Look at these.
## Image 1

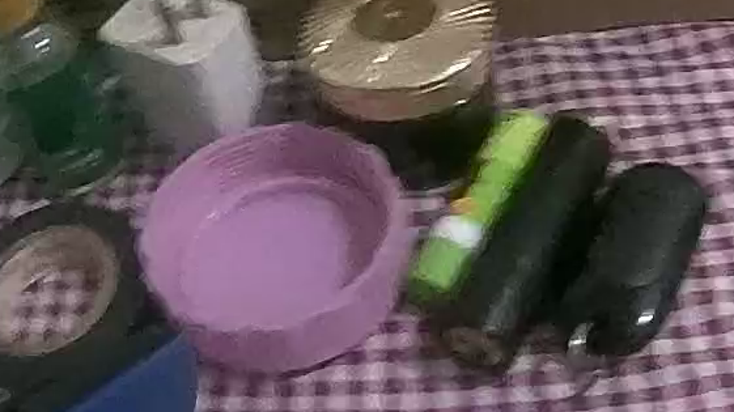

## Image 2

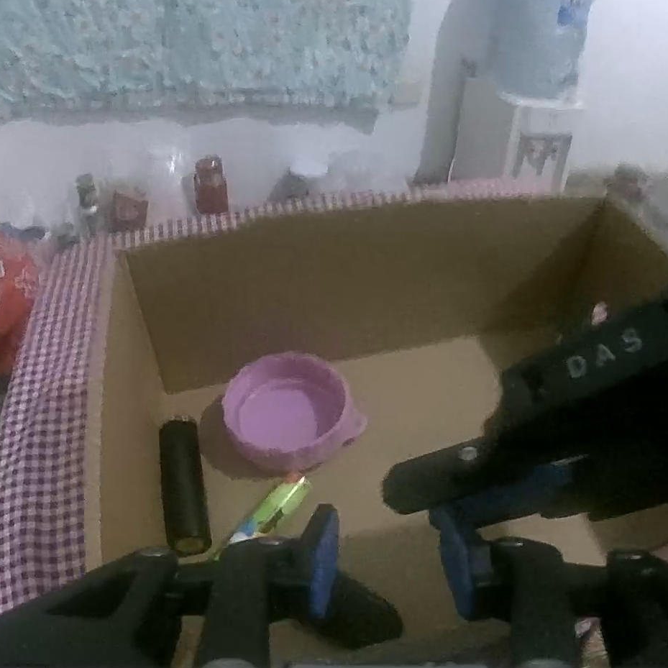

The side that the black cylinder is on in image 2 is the left.
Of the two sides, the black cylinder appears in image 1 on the right.
